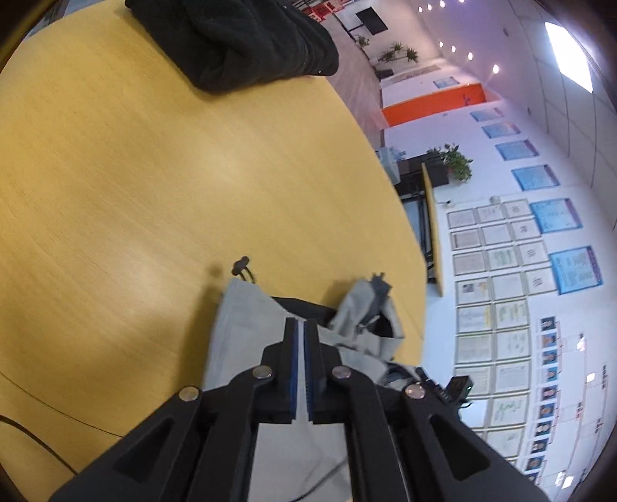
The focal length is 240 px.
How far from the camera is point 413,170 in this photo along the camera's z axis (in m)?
2.500

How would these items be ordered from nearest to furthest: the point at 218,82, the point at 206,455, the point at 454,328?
the point at 206,455 < the point at 218,82 < the point at 454,328

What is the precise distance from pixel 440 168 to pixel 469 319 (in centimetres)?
186.7

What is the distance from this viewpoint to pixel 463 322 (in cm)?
158.8

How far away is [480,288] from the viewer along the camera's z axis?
5.312 feet

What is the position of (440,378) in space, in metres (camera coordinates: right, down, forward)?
(1.120, 0.926, 1.460)

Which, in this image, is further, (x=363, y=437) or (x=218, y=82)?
(x=218, y=82)

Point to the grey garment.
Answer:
(235,332)

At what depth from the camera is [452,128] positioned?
3.011 metres

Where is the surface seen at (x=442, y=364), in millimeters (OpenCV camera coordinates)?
(1156, 829, 1514)

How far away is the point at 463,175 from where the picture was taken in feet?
7.486

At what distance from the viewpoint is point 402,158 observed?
2.899 metres

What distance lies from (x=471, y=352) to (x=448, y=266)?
87.7 centimetres

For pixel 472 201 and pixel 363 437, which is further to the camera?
pixel 472 201

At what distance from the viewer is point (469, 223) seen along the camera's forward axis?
6.640 ft

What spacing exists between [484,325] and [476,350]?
213 mm

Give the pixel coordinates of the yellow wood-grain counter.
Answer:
[154,174]

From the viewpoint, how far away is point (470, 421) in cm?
108.0

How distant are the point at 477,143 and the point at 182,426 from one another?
4.065 meters
